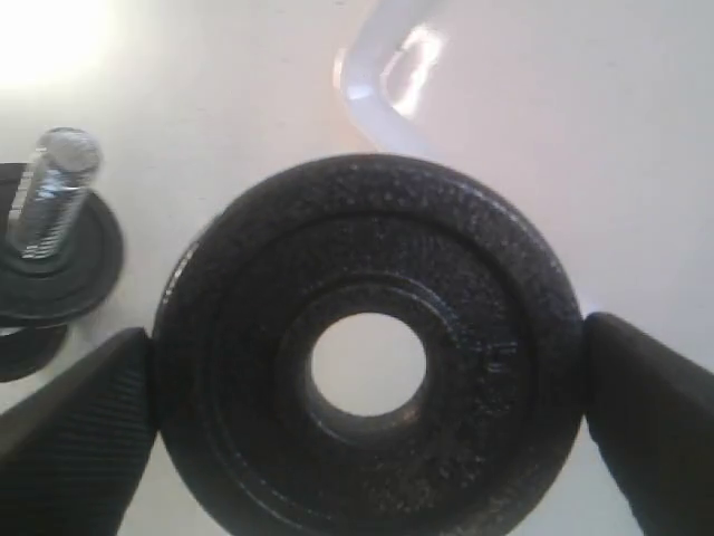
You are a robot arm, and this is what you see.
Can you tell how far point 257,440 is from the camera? Approx. 0.095 m
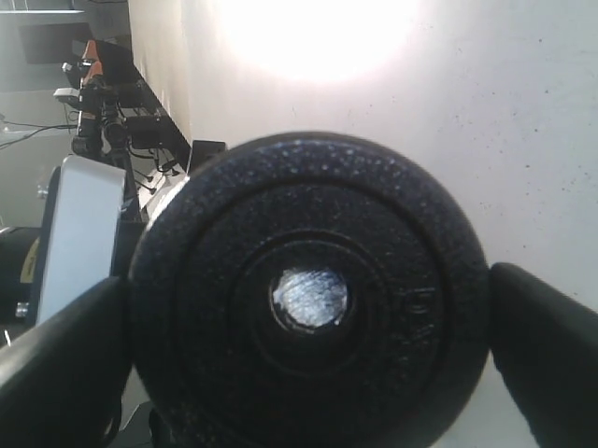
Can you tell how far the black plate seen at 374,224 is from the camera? Approx. 0.092 m
